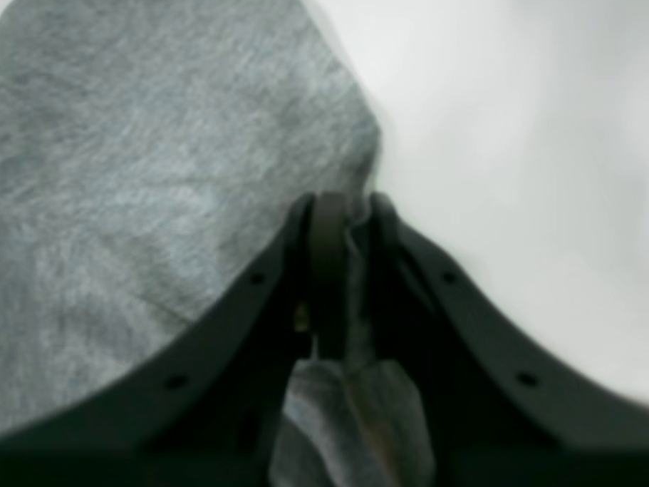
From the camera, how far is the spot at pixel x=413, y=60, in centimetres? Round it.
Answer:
The camera is 13 cm from the spot at pixel x=413, y=60.
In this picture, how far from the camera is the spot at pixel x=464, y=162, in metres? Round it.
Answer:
It's about 0.12 m away.
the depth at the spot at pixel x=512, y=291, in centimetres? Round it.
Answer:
I'd estimate 12 cm.
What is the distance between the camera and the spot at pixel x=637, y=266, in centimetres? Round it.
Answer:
The camera is 10 cm from the spot at pixel x=637, y=266.
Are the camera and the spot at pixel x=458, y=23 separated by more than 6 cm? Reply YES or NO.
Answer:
YES.
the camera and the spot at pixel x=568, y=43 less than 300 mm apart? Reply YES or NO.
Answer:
YES.
